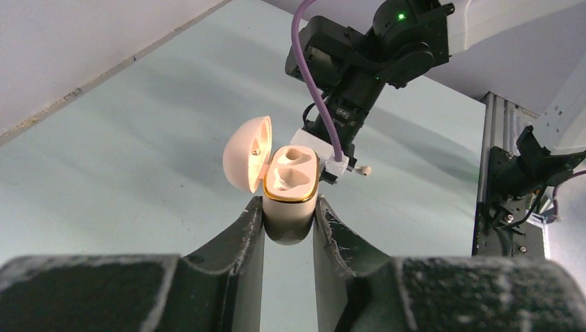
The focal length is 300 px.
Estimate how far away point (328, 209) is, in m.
0.124
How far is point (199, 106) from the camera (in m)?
0.547
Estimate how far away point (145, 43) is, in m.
0.613
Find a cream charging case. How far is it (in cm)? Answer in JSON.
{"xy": [287, 172], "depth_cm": 12.5}
